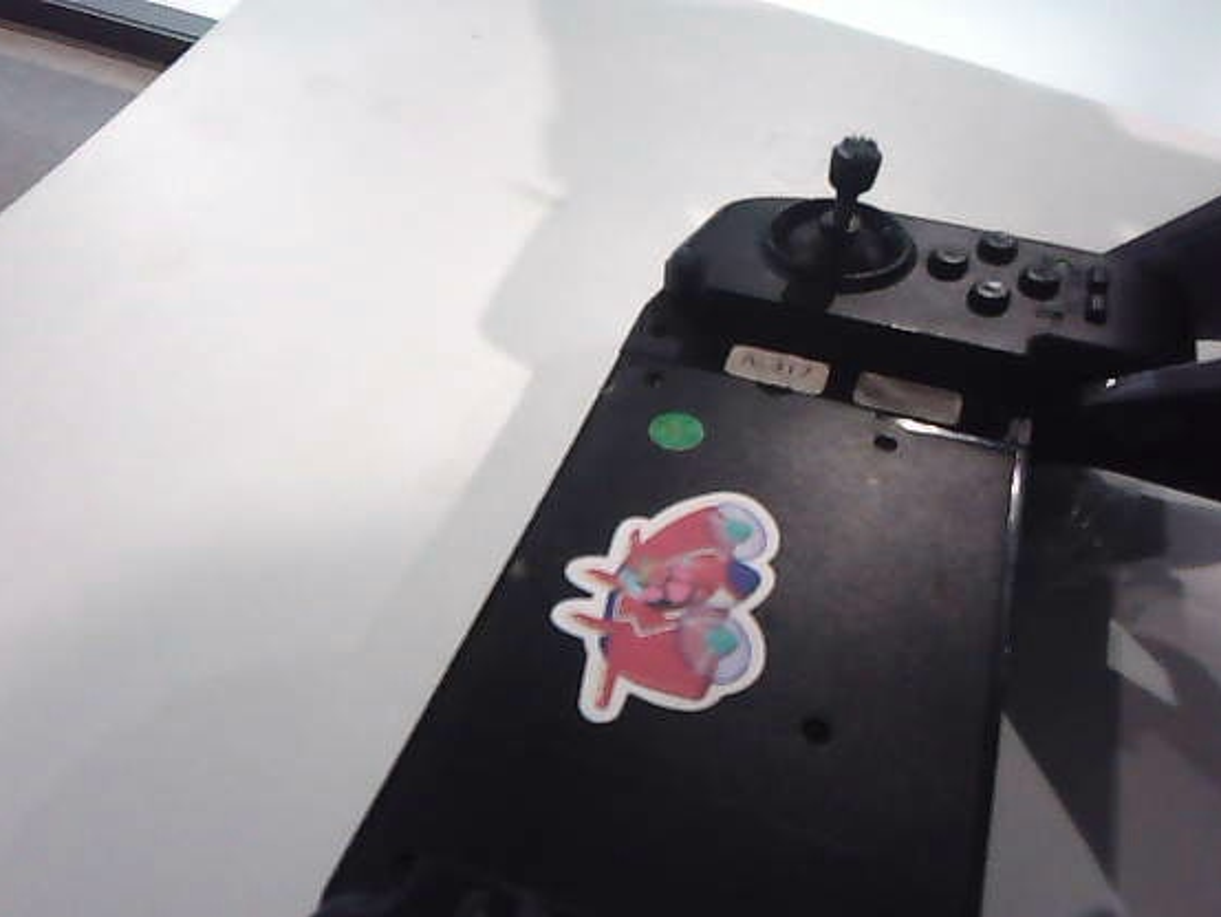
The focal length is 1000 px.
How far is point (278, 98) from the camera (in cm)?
28.9
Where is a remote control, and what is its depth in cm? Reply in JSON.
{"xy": [752, 730], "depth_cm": 14.7}
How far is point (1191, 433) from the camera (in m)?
0.18
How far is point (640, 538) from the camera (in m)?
0.17
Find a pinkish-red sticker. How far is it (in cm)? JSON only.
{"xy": [671, 607], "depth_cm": 16.1}
